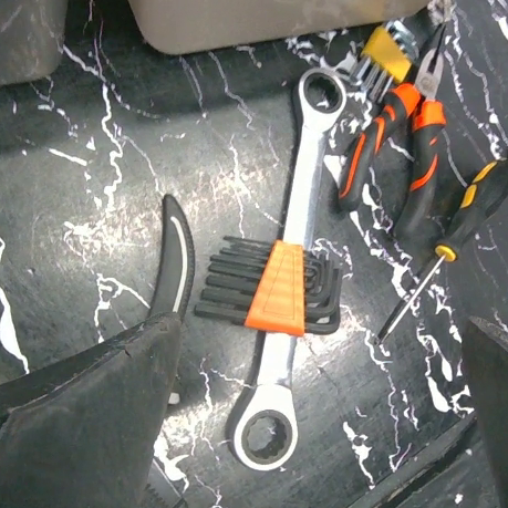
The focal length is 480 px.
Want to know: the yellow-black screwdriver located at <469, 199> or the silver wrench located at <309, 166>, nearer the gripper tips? silver wrench
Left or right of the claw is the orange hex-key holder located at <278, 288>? left
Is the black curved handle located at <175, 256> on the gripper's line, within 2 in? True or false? false
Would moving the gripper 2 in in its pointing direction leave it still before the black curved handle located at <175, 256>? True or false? true
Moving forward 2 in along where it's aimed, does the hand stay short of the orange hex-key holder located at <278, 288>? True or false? true
